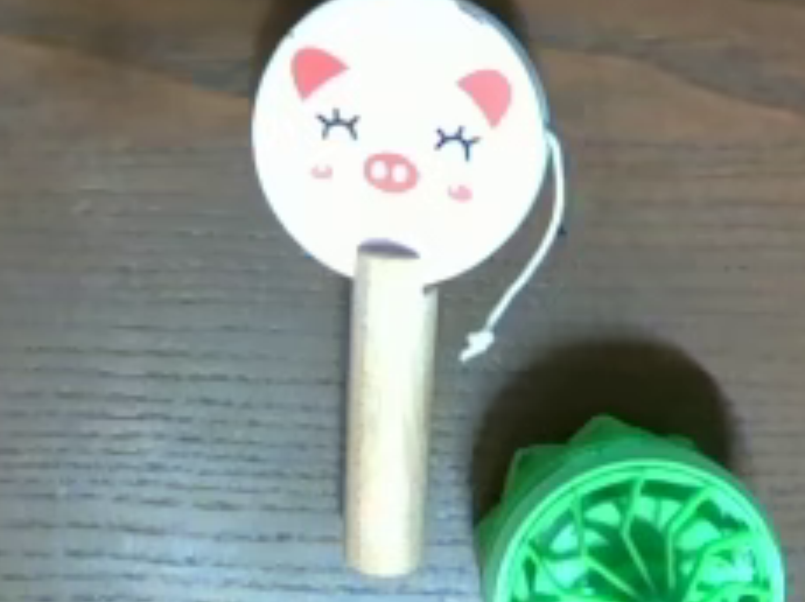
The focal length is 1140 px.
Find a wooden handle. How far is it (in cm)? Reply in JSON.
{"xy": [397, 302], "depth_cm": 19.1}
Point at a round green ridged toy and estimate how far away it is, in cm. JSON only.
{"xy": [628, 551], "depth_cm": 19.1}
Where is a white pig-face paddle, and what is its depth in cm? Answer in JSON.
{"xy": [404, 141], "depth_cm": 18.8}
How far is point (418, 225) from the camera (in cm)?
19.0
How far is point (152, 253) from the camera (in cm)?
20.8
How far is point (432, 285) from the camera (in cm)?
19.3
